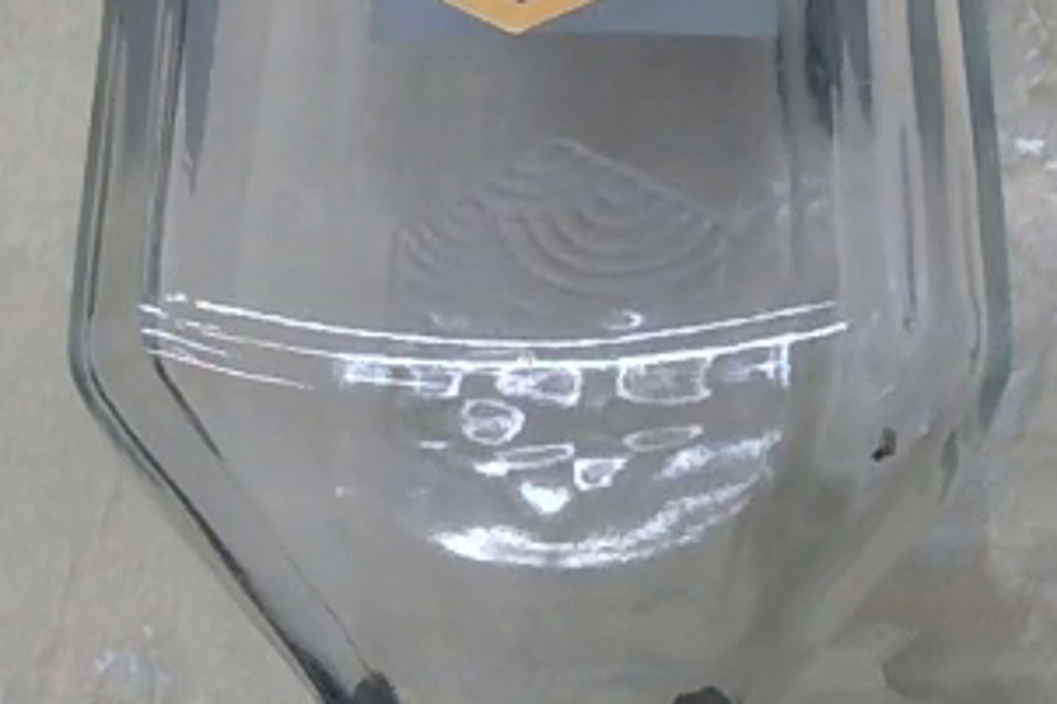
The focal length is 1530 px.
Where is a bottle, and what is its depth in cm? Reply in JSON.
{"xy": [540, 313], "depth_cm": 10.7}
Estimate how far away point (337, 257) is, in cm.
10.8
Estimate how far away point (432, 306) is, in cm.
10.7
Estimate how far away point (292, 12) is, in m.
0.107
